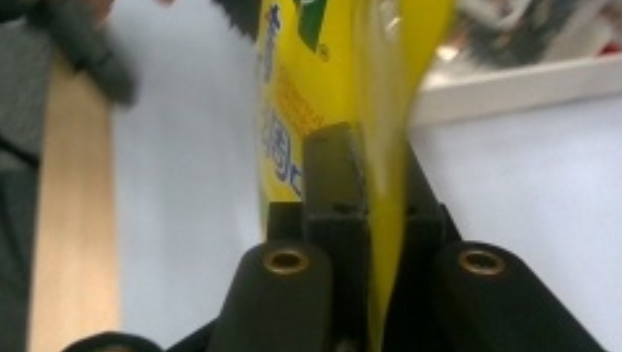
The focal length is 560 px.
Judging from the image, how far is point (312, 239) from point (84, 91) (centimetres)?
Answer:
It's about 34.6 centimetres.
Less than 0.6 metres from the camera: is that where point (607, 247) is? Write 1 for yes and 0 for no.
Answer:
1
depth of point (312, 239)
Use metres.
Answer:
Approximately 0.080 metres.
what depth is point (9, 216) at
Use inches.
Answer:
Around 14.2 inches.
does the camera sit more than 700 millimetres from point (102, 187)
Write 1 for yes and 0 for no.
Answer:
0
